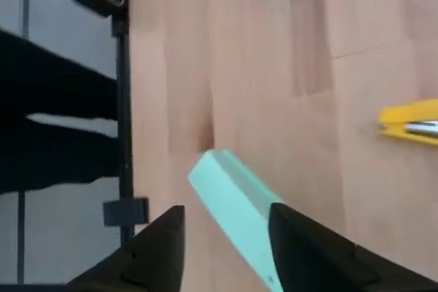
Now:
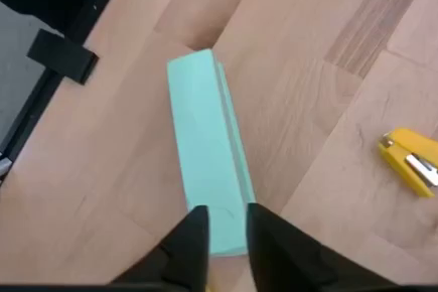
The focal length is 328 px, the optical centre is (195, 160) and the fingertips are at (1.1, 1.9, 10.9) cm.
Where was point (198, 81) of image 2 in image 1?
[213, 177]
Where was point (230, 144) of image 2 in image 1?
[257, 210]
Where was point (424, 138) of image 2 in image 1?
[407, 106]
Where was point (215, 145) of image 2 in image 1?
[251, 217]
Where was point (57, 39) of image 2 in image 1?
[116, 203]
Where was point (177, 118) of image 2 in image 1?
[217, 216]
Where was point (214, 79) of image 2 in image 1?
[221, 169]
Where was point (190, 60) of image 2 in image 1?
[202, 165]
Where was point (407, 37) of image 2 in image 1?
[341, 40]
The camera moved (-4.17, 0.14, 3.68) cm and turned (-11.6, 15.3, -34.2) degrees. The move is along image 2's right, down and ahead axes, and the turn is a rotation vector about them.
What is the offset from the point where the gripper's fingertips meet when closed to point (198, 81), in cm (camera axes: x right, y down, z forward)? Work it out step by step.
Same point in image 1: (213, 177)
Lens distortion: small
Corrected for the turn = (213, 177) rotated by (11.6, -15.3, 34.2) degrees = (136, 95)
Shift in x = 136 - 198 = -62 px
Pixels from centre = 136 - 195 = -59 px
Depth = (focal length * move right - pixels from centre * move ahead) / shift = (328 * (-4.17) - (-59) * 3.68) / (-62) = (-1367.76 - (-217.12)) / (-62) = -1150.64 / (-62) = 18.6 cm
Right of the camera = (x - centre x) * depth / focal length = (198 - 195) * 18.6 / 328 = 0.2 cm
Down from the camera = (y - centre y) * depth / focal length = (81 - 160) * 18.6 / 328 = -4.5 cm
From the fingertips = (right, down, depth) - fingertips = (0.2, -4.5, 18.6) - (1.1, 1.9, 10.9) = (-0.9, -6.4, 7.7) cm
Between the fingers? no
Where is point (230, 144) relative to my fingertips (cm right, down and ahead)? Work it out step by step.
Same point in image 1: (257, 210)
Lens distortion: small
Corrected for the turn = (257, 210) rotated by (11.6, -15.3, 34.2) degrees = (154, 147)
Shift in x = 154 - 230 = -76 px
Pixels from centre = 154 - 195 = -41 px
Depth = (focal length * move right - pixels from centre * move ahead) / shift = (328 * (-4.17) - (-41) * 3.68) / (-76) = (-1367.76 - (-150.88)) / (-76) = -1216.88 / (-76) = 16.0 cm
Right of the camera = (x - centre x) * depth / focal length = (230 - 195) * 16.0 / 328 = 1.7 cm
Down from the camera = (y - centre y) * depth / focal length = (144 - 160) * 16.0 / 328 = -0.8 cm
From the fingertips = (right, down, depth) - fingertips = (1.7, -0.8, 16.0) - (1.1, 1.9, 10.9) = (0.6, -2.7, 5.1) cm
Between the fingers? no
